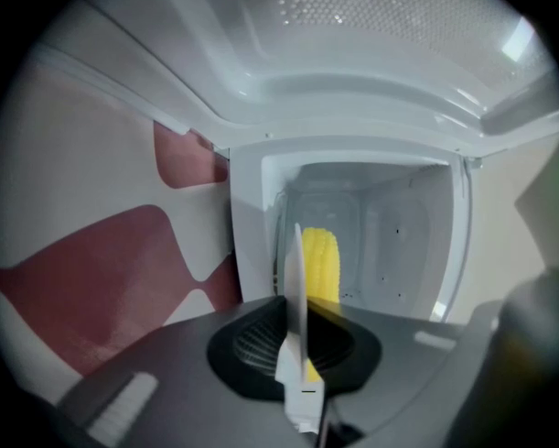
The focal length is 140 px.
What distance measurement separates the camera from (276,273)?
5.18 inches

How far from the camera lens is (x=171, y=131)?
0.213ft

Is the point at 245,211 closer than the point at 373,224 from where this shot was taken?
Yes

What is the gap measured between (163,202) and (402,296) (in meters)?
0.32

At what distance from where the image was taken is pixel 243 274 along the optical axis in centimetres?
11.5

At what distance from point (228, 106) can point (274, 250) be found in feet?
0.37

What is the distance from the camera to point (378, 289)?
24.9cm

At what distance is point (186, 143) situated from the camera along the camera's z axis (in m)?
0.08

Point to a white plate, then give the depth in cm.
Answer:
(300, 288), 8.6 cm

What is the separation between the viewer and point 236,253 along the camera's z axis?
11.4 cm

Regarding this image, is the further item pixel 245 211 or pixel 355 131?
pixel 245 211

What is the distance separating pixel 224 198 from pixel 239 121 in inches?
3.10

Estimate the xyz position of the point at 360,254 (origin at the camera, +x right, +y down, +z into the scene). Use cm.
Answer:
(21.8, 8.1, 33.0)

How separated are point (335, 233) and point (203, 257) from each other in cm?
32.6

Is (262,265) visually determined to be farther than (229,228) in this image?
No

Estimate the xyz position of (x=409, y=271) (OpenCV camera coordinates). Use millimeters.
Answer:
(201, 73, 156)

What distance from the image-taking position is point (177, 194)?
0.08 meters

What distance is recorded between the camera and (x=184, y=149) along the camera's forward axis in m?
0.08
